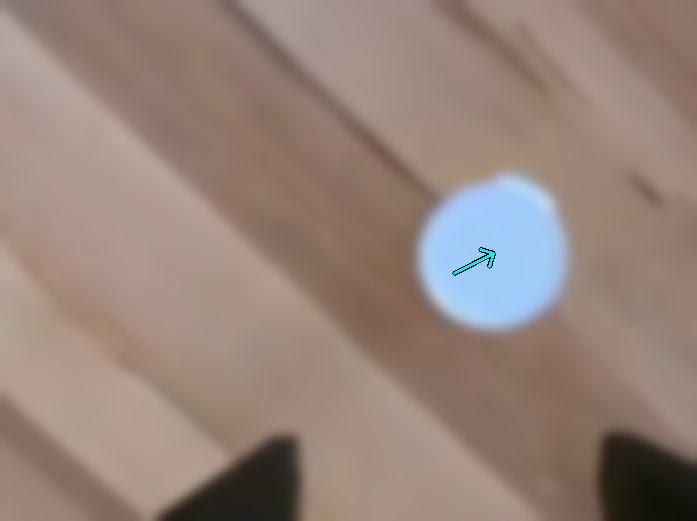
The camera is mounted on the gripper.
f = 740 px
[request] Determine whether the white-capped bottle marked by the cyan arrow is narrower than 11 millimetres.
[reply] No.
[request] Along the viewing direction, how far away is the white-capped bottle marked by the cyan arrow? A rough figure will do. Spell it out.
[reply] One hundred thirty-three millimetres.
